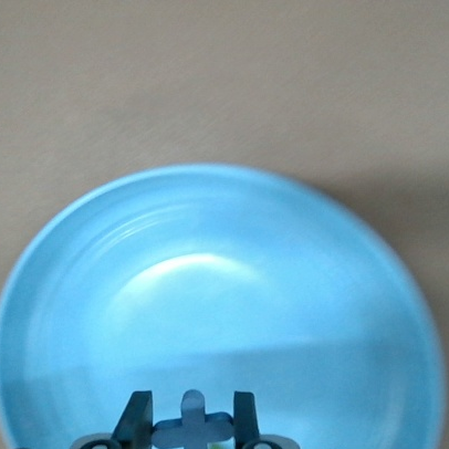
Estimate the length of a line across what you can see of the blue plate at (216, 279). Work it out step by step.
Physical size ~ 18.6 cm
Edge pixels: (1, 301), (437, 338)
Size in the image = sqrt((437 - 1)**2 + (338 - 301)**2) = 438 px
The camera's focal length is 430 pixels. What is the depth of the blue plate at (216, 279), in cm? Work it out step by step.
Distance from the camera = focal length * physical size / size in the image = 430 * 18.6 / 438 = 18.3 cm
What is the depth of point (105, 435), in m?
0.128
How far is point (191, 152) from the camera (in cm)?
19.4
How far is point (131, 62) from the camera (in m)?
0.190
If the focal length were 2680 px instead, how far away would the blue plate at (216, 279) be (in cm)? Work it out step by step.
Distance from the camera = focal length * physical size / size in the image = 2680 * 18.6 / 438 = 113.8 cm
